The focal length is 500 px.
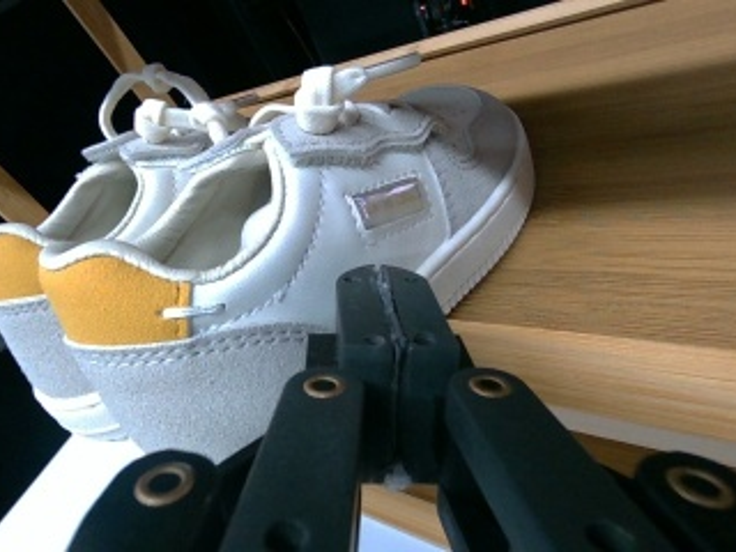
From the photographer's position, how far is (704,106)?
168 millimetres

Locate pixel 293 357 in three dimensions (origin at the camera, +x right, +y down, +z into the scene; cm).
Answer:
(-1.7, 1.9, 11.4)

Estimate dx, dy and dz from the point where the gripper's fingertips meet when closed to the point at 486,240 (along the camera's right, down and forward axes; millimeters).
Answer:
(31, -16, 27)

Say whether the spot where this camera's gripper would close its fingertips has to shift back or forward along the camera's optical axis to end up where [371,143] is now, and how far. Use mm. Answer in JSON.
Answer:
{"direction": "forward", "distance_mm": 20}

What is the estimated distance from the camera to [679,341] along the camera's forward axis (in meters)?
0.114

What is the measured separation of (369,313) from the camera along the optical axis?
0.087 metres

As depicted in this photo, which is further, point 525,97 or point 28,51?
point 28,51

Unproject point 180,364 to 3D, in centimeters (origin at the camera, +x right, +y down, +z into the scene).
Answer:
(-4.4, 2.1, 11.3)

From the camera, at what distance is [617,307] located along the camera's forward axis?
0.415ft

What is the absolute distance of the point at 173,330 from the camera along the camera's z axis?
11.0 centimetres

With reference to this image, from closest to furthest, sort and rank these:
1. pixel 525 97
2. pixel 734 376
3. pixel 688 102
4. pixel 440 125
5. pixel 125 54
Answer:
pixel 734 376 < pixel 440 125 < pixel 688 102 < pixel 525 97 < pixel 125 54

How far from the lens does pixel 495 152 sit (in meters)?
0.151

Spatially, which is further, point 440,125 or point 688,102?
point 688,102

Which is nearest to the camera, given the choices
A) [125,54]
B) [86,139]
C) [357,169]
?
[357,169]

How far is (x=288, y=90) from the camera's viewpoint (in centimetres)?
35.9

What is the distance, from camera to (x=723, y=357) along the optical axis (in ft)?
0.345

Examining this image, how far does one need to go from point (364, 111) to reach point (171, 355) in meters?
0.091

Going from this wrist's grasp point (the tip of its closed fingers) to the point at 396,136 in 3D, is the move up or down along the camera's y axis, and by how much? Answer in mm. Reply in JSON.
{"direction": "up", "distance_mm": 45}

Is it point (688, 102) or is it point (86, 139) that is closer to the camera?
point (688, 102)

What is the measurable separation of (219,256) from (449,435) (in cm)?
9.4

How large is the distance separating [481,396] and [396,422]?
0.057 feet

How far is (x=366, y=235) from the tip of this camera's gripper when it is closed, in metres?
0.017

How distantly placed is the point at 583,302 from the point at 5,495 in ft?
4.363

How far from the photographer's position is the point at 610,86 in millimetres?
198

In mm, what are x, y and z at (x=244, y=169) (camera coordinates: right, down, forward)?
(-36, -31, 143)

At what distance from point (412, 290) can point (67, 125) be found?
47.64 inches

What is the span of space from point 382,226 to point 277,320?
3.4 centimetres
